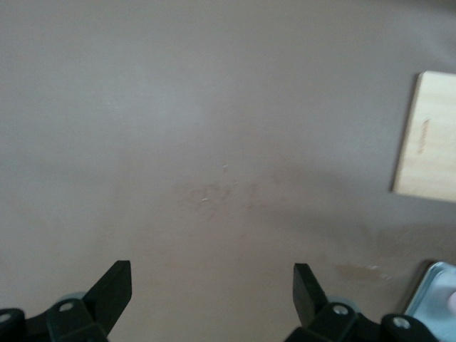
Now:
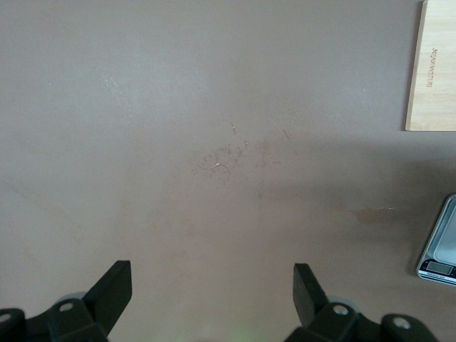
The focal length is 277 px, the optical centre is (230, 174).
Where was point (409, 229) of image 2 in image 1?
[389, 291]
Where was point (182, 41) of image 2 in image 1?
[186, 78]
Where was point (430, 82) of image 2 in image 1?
[421, 149]
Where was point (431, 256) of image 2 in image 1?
hidden
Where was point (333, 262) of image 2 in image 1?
hidden
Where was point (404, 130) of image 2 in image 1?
[392, 191]
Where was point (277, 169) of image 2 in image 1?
[263, 213]
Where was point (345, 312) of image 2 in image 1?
on the gripper
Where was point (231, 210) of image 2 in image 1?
[211, 246]
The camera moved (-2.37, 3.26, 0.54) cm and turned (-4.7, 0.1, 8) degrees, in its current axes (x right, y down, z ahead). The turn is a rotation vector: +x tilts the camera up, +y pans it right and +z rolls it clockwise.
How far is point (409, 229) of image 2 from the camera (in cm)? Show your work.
Same point in image 1: (389, 291)
Lens distortion: small
Without the rotation = (389, 291) rotated by (4.7, -0.1, -8) degrees = (397, 243)
Parallax in y = 243 - 229 = 14 px
Pixels from centre = 243 - 174 = 69 px
Depth = (focal length * move down - pixels from centre * move ahead) / parallax = (277 * 3.26 - 69 * 0.54) / 14 = (903.02 - 37.26) / 14 = 865.76 / 14 = 61.8 cm
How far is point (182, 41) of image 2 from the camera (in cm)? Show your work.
Same point in image 1: (186, 78)
Lens distortion: small
Without the rotation = (186, 78) rotated by (4.7, -0.1, -8) degrees = (169, 59)
Parallax in y = 59 - 41 = 18 px
Pixels from centre = 59 - 174 = -115 px
Depth = (focal length * move down - pixels from centre * move ahead) / parallax = (277 * 3.26 - (-115) * 0.54) / 18 = (903.02 - (-62.1)) / 18 = 965.12 / 18 = 53.6 cm
